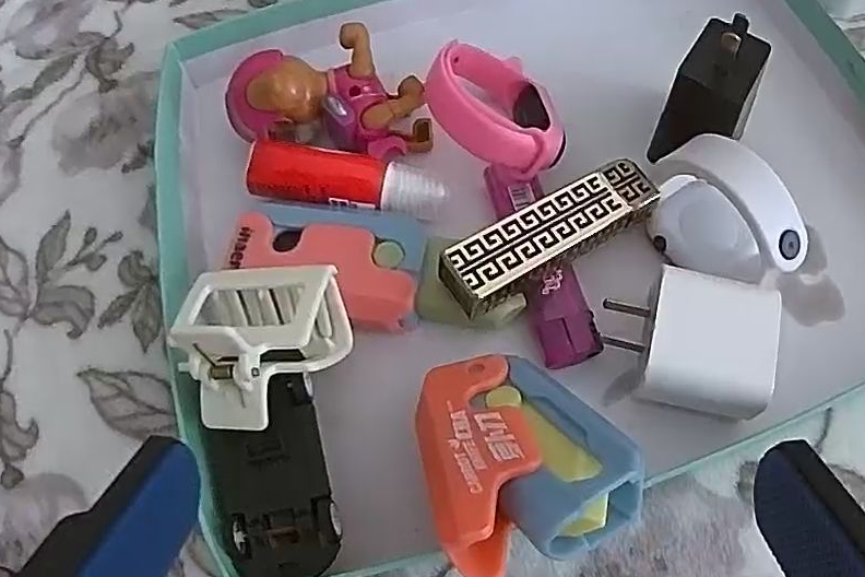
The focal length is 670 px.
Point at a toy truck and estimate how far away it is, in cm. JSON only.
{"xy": [273, 478], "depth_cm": 18.4}
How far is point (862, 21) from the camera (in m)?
0.311
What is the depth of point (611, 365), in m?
0.222
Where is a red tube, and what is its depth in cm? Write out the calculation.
Location: (329, 176)
Edges: (247, 167), (447, 190)
Apparent size = √((447 - 247)² + (190 - 167)²) = 201 px
Real size ≈ 7.4 cm
Depth = focal length × real size / apparent size = 670 × 7.4 / 201 = 24.7 cm
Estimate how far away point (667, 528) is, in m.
0.196
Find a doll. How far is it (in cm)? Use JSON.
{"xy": [329, 99], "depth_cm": 24.5}
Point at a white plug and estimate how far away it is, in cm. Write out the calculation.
Location: (711, 362)
Edges: (675, 406), (704, 275)
Apparent size = √((704 - 675)² + (406 - 275)²) = 134 px
Real size ≈ 4.2 cm
Depth = focal length × real size / apparent size = 670 × 4.2 / 134 = 21.0 cm
